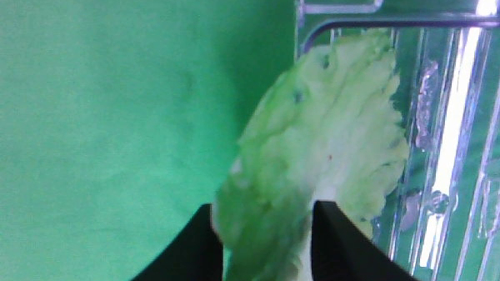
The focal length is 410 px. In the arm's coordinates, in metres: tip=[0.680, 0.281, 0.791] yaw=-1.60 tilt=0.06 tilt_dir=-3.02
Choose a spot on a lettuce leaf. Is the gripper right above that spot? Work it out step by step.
Lettuce leaf: pixel (325, 150)
Spot straight below the gripper: (264, 231)
Gap right in the picture: about 0.017 m
Gap up in the picture: about 0.023 m
Picture right, in the arm's axes = (cos(yaw), sin(yaw)) = (cos(-1.60), sin(-1.60)) = (-0.029, -1.000)
Picture up, in the arm's axes = (-sin(yaw), cos(yaw)) = (1.000, -0.029)
Move = gap right * picture right + gap up * picture up = 0.017 * (-0.029, -1.000) + 0.023 * (1.000, -0.029) = (0.023, -0.018) m
Target = tip + move = (0.680, 0.281) + (0.023, -0.018) = (0.703, 0.263) m
Length of the move = sqrt(0.023^2 + (-0.018)^2) = 0.029 m
Lined up (within 0.02 m)? 0.029 >= 0.02, so no
